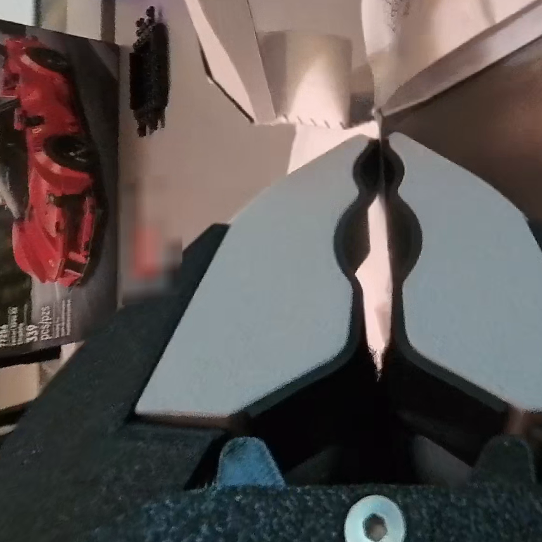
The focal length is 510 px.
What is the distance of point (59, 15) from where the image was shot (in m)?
3.826

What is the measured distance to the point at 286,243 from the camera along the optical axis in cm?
9.3

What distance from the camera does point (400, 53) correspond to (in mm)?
165

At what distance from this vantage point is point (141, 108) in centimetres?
41.4

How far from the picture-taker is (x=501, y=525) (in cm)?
5.2

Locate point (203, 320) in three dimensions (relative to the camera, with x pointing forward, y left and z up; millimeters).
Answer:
(84, 9, -6)

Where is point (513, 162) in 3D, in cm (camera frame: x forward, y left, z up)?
(14.7, -7.7, 3.4)

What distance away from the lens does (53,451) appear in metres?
0.072

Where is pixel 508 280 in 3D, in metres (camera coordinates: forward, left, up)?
(0.078, -0.039, -0.002)

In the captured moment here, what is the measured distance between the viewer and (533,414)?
2.47 inches

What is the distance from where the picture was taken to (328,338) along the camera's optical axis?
77 mm

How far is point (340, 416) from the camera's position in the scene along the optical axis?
0.079 m
